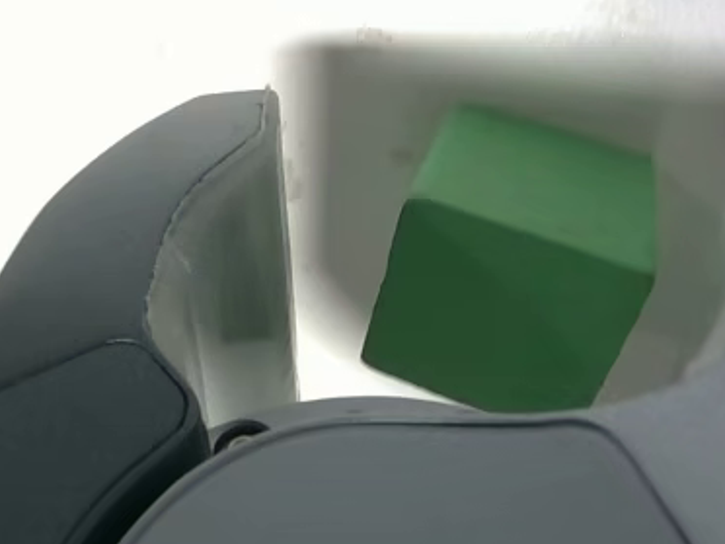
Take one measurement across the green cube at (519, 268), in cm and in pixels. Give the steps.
True size ≈ 4.0 cm
Edges: (397, 230), (641, 307)
Apparent size = √((641 - 397)² + (307 - 230)²) = 256 px
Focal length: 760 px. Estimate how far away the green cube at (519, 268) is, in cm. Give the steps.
Distance = focal length · true size / apparent size = 760 · 4.0 / 256 = 11.9 cm
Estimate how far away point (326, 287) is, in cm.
19.1
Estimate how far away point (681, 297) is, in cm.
15.5
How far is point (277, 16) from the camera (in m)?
0.16
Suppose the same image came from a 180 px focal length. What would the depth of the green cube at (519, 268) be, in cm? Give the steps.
Distance = focal length · true size / apparent size = 180 · 4.0 / 256 = 2.8 cm
